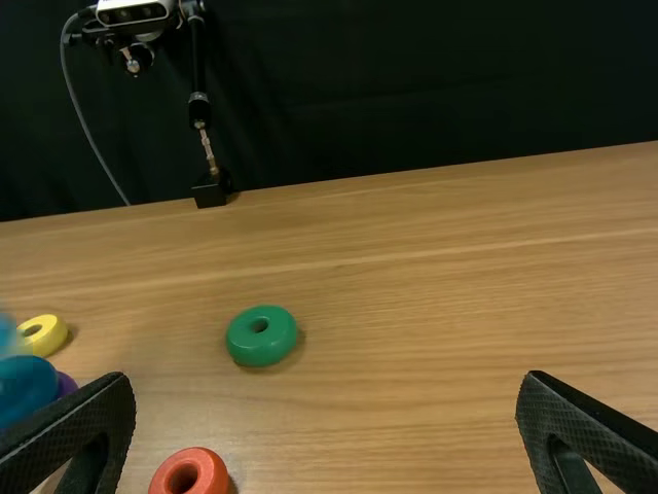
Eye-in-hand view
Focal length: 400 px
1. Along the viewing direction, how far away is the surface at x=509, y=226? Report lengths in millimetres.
428 mm
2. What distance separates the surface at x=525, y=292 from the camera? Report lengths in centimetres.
33.6 cm
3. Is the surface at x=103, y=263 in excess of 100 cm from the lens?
Nope
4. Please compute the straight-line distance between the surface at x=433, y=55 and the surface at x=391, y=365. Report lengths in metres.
0.512 m
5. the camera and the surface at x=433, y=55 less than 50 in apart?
Yep
